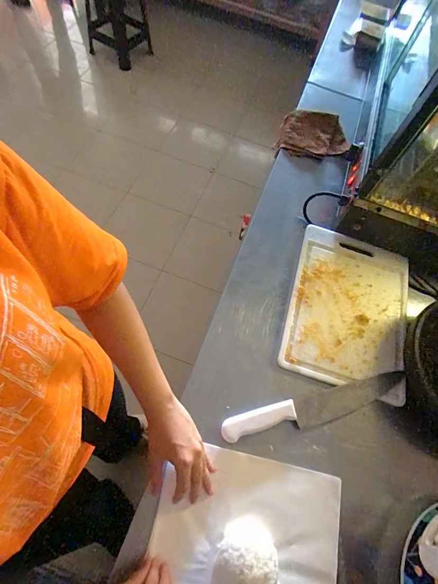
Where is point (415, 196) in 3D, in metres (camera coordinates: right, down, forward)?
(0.375, -0.182, 0.575)

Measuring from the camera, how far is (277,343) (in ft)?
1.89

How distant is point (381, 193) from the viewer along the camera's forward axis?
0.58 m

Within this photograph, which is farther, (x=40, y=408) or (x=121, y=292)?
(x=121, y=292)

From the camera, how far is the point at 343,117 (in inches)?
40.94

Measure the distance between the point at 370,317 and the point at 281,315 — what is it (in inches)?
7.11

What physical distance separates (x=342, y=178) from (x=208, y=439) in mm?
687

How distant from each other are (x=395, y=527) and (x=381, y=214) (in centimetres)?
57.5

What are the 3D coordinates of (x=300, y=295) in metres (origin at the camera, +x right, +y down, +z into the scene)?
(0.167, 0.007, 0.616)

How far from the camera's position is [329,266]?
65.0 centimetres

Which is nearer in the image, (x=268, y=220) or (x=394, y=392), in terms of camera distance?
(x=394, y=392)

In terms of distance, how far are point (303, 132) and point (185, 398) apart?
2.464 ft

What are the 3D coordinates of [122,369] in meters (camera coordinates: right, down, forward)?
(-0.131, 0.106, 0.412)

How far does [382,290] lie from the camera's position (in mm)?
635

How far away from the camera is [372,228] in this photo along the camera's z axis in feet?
2.14

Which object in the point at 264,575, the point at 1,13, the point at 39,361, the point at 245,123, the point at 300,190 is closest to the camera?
the point at 39,361

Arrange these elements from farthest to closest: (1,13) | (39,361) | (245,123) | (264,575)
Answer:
(245,123) → (1,13) → (264,575) → (39,361)

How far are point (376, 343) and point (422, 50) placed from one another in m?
1.08

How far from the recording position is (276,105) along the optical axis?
2.840ft

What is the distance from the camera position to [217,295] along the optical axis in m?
0.64

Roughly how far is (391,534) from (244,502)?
0.914ft

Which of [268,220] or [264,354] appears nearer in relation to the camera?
[264,354]

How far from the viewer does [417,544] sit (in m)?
0.42
